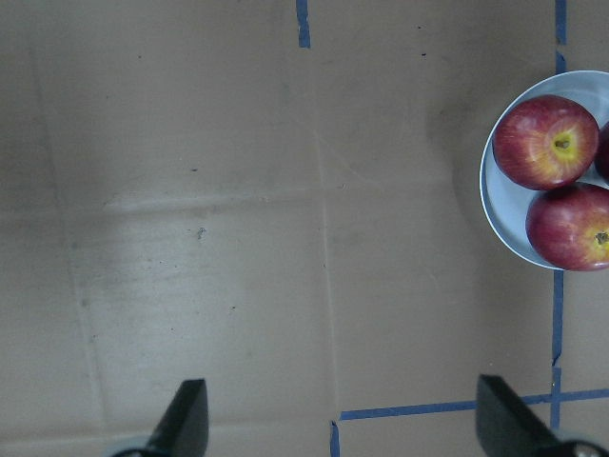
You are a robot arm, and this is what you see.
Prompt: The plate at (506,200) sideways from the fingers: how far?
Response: 7.0 in to the right

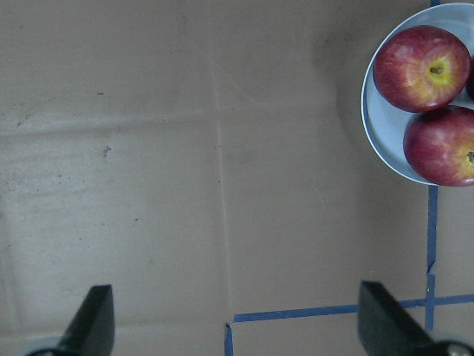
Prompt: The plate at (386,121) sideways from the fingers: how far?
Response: 6.9 in to the right

